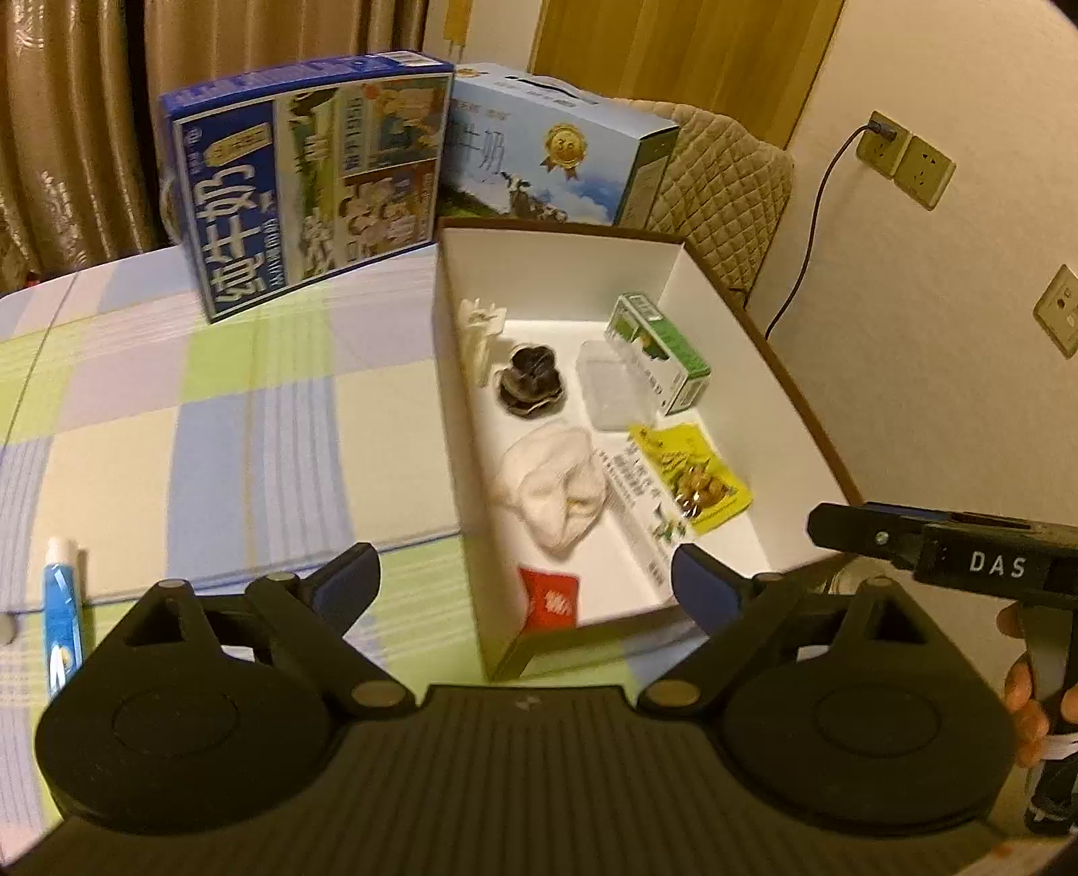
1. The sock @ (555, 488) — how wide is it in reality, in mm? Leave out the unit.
70
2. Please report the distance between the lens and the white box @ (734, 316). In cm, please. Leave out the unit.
40.5
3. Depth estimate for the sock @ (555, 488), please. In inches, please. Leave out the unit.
12.8
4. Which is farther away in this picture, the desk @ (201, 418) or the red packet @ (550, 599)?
desk
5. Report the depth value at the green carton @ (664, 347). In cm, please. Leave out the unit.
43.6
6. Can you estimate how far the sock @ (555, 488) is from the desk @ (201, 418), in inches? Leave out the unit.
11.7
